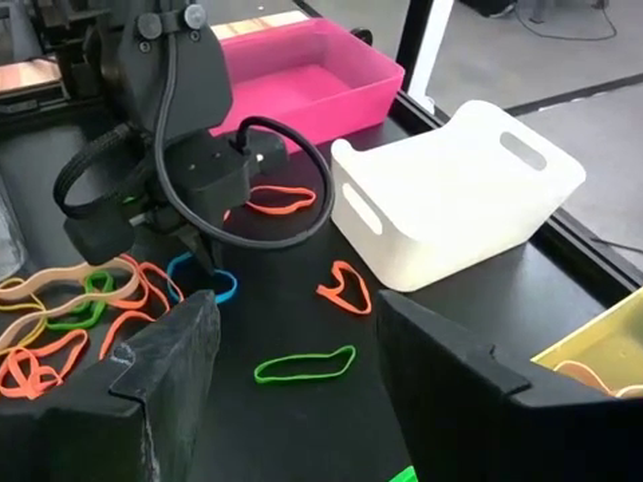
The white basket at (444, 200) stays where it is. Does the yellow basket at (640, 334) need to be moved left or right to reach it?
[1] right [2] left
2
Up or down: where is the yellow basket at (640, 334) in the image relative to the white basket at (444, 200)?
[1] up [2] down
2
